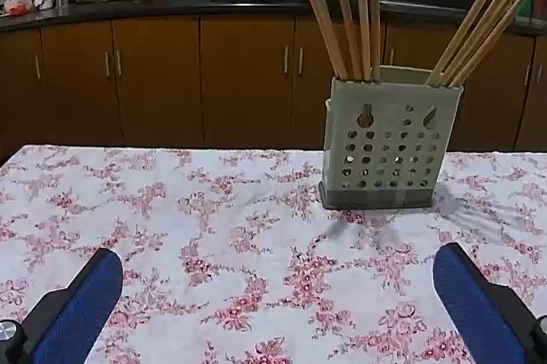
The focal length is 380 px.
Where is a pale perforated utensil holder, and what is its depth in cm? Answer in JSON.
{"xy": [389, 129], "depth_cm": 36.2}
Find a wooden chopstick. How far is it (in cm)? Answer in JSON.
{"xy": [473, 11], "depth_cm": 27.7}
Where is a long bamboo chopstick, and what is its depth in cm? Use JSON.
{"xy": [375, 17], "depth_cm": 29.3}
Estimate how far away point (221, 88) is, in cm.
154.8
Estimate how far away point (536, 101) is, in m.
1.596
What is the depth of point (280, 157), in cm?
51.0
